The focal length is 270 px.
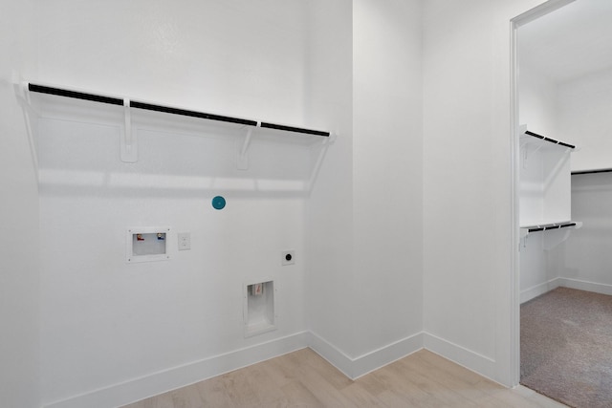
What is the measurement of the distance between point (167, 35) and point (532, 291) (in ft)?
14.2

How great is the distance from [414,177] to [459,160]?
320 millimetres

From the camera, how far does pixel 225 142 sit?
6.06ft

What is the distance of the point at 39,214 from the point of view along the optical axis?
1.36 metres

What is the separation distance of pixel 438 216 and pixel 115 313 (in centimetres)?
218

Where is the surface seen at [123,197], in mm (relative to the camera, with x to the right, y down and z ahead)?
(-1030, -38, 1548)

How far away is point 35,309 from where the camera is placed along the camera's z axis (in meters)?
1.31

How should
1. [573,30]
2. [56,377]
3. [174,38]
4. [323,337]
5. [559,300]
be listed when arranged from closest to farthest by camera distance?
[56,377] < [174,38] < [323,337] < [573,30] < [559,300]

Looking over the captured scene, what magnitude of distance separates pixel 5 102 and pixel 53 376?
131 centimetres

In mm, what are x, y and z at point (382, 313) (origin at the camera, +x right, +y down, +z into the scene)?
(530, 767, 1909)

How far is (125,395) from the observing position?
153cm

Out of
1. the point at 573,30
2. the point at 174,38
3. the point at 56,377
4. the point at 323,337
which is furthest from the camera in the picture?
the point at 573,30

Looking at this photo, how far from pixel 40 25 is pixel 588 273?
217 inches

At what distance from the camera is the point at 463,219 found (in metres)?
1.89

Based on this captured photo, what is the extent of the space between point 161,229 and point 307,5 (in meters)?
2.05

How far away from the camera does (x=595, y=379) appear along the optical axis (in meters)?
1.71

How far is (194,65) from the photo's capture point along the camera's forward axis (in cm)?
176

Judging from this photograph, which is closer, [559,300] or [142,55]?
[142,55]

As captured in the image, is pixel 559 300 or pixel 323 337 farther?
pixel 559 300

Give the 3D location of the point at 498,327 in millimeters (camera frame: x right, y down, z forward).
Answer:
(1186, 760, 1686)

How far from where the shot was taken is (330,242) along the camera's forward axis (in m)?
1.97

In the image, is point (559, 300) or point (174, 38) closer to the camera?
point (174, 38)

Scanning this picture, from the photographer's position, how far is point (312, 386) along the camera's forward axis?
5.53 ft
